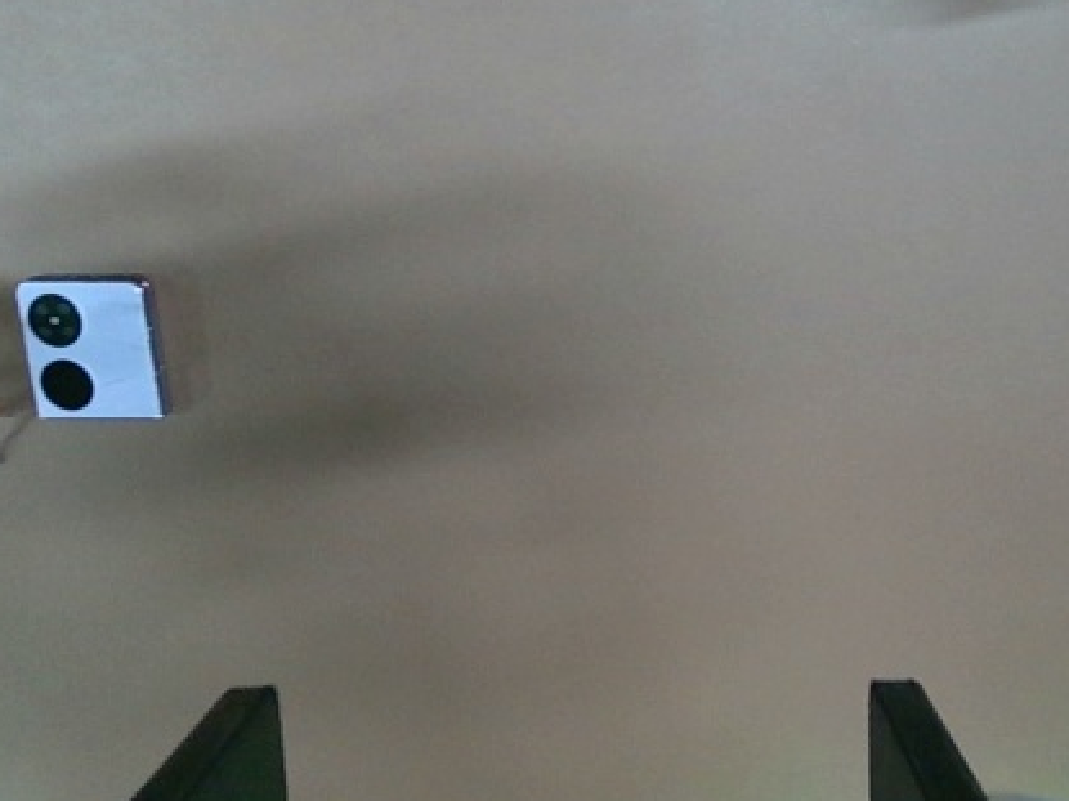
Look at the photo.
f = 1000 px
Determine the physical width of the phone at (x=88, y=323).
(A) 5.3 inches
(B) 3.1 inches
(B)
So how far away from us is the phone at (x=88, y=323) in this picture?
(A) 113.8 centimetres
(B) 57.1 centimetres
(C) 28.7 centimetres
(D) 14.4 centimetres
(B)
